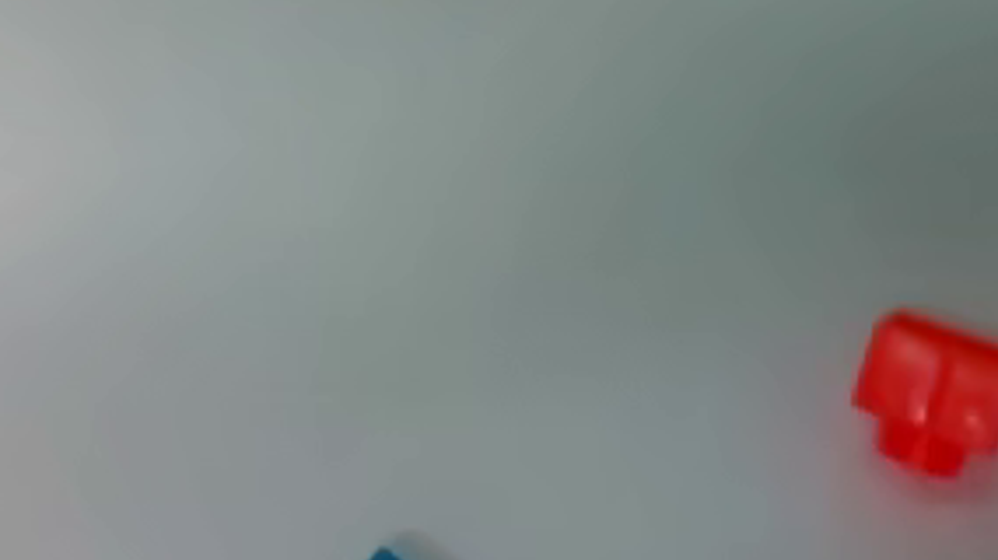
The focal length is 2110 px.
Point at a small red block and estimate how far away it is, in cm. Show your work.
Location: (943, 390)
Endpoints: (910, 468), (959, 330)
Apparent size = √((959 - 910)² + (468 - 330)²) = 146 px
Real size ≈ 1.5 cm
Depth = focal length × real size / apparent size = 2110 × 1.5 / 146 = 21.7 cm
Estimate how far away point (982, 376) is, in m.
0.215
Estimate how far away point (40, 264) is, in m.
0.235
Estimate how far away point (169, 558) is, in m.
0.217
